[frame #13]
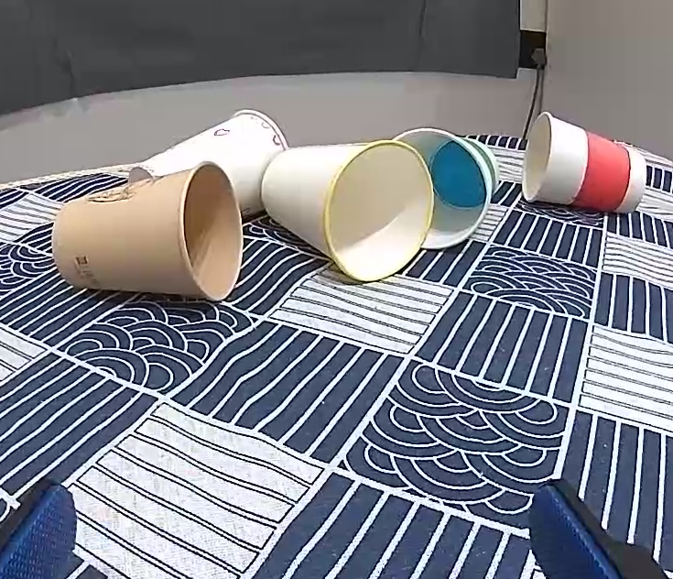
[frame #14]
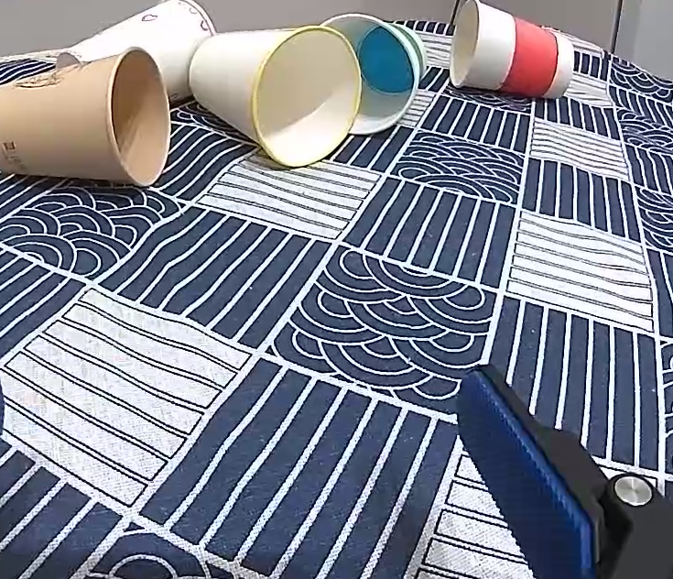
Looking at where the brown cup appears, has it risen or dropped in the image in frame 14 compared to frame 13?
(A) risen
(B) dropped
A

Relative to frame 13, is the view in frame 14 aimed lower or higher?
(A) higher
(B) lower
B

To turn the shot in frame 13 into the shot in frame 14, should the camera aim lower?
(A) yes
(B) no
A

